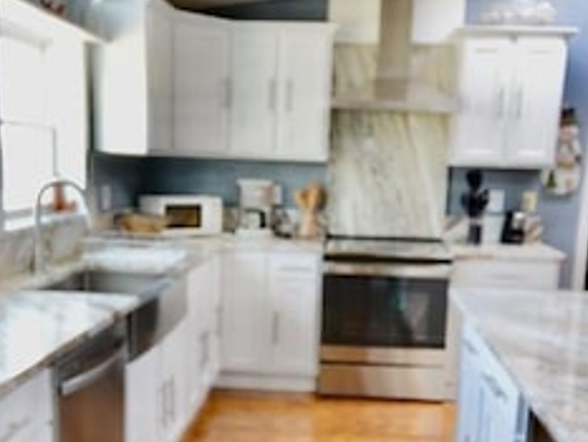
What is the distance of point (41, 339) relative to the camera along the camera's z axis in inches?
74.2

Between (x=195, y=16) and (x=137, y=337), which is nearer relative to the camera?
(x=137, y=337)

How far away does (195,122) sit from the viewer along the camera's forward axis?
443cm

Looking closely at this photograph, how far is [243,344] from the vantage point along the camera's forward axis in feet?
13.8

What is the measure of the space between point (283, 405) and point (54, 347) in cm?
244

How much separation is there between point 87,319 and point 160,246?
5.79ft

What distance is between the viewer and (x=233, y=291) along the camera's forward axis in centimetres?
421

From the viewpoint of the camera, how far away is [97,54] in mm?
4001

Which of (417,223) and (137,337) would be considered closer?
(137,337)

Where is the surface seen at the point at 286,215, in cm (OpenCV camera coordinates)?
(-5, -2, 475)

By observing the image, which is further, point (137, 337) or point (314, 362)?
point (314, 362)

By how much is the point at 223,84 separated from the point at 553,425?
3446 mm

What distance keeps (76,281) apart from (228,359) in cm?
138

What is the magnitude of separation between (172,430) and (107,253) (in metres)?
0.99

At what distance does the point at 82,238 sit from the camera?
146 inches

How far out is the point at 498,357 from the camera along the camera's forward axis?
6.33ft

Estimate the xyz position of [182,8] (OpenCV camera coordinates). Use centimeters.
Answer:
(-76, -143, 495)

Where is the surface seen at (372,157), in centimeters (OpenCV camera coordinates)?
(52, -41, 477)

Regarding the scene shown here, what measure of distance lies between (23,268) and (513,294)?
6.74ft

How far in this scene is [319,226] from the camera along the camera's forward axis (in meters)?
4.64

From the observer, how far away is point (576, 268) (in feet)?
15.5
